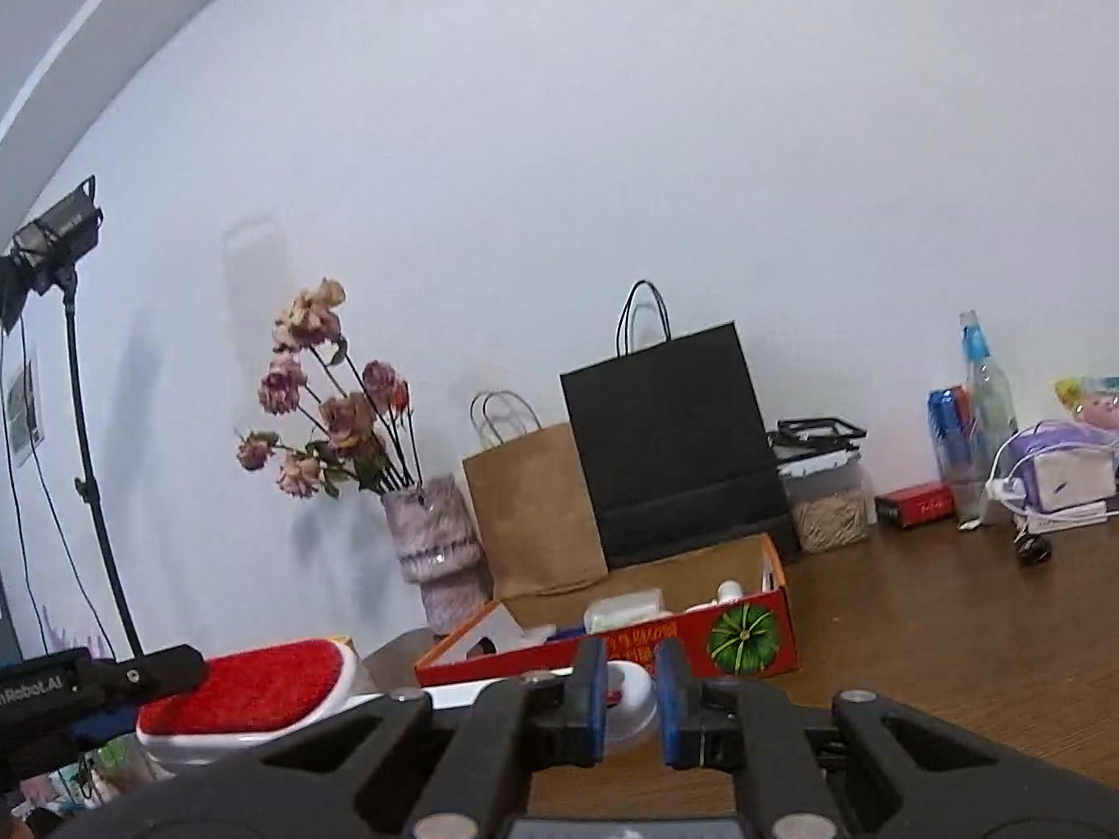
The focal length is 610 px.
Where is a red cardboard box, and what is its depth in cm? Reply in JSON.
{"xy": [747, 635], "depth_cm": 46.1}
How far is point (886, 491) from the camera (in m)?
0.857
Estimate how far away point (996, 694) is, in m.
0.323
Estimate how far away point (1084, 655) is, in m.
0.316
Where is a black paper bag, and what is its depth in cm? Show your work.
Location: (678, 465)
Endpoints: (587, 484), (765, 438)
Size in pixels = sqrt((765 - 587)^2 + (484 - 438)^2) = 184 px
Physical size: about 24.8 cm
Depth = focal length * physical size / size in pixels = 610 * 24.8 / 184 = 82.2 cm
